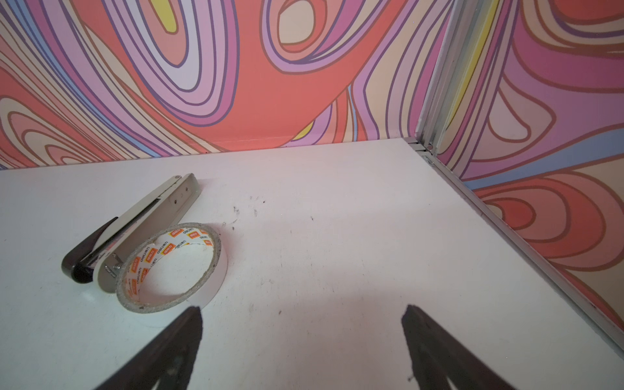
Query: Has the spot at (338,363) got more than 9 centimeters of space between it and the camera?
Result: yes
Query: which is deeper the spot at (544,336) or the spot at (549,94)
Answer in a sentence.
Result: Of the two, the spot at (544,336) and the spot at (549,94), the farther is the spot at (549,94).
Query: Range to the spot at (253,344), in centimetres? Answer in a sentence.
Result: The depth of the spot at (253,344) is 17.2 centimeters.
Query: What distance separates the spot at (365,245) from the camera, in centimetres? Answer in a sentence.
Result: The image puts the spot at (365,245) at a depth of 23.8 centimeters.
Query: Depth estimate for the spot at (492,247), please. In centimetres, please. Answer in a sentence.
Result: The spot at (492,247) is at a depth of 22.9 centimeters.
